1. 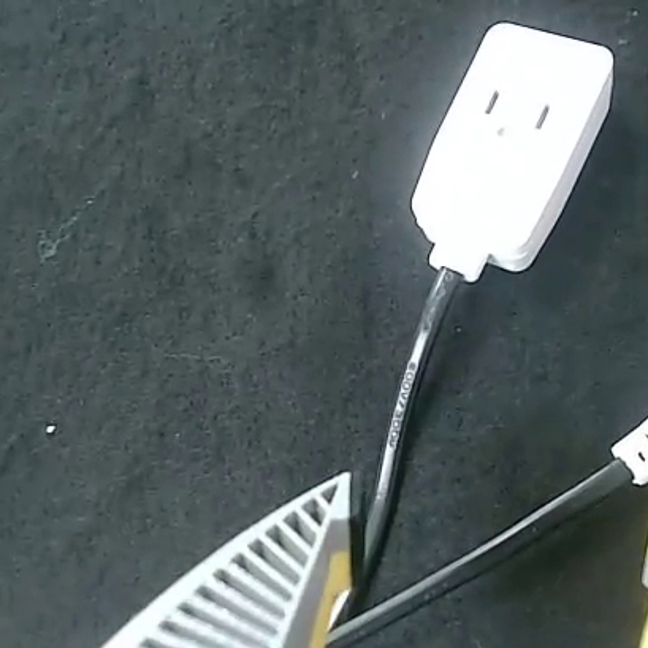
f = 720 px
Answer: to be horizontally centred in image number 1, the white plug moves left.
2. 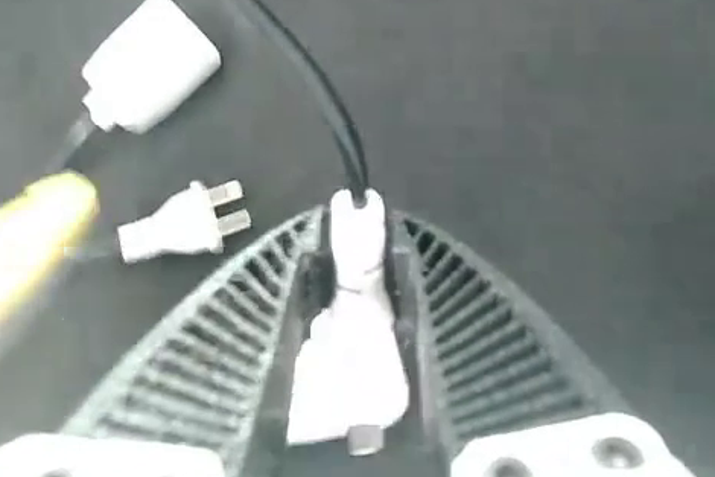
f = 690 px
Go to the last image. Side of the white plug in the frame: left.
